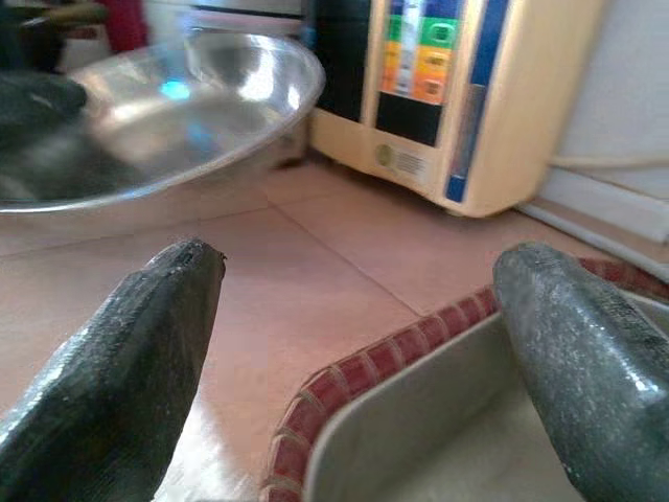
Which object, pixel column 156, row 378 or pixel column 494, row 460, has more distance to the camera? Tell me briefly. Pixel column 494, row 460, I'd say.
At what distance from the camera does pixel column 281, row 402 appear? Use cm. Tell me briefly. 19.6 centimeters from the camera.
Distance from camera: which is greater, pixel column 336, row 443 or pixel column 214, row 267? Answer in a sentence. Pixel column 336, row 443 is more distant.
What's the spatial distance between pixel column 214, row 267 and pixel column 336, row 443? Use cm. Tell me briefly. Roughly 15.4 centimeters.
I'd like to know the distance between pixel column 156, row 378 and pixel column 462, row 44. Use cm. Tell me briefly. Close to 31.2 centimeters.
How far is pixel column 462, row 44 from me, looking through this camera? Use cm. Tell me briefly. Close to 29.9 centimeters.
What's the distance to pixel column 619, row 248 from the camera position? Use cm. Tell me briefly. Depth: 33.8 centimeters.
